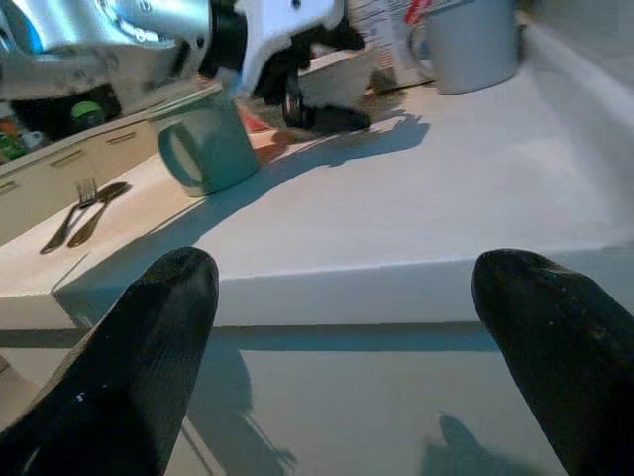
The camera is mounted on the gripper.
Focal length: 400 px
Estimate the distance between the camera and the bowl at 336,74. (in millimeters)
412 mm
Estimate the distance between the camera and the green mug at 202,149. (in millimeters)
348 mm
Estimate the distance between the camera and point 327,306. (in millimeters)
208 mm
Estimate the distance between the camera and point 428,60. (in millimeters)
431 mm
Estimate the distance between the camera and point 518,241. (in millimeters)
164 mm
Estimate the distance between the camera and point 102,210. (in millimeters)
477 mm
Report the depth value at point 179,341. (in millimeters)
75 mm
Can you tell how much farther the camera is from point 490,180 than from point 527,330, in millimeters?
139 mm
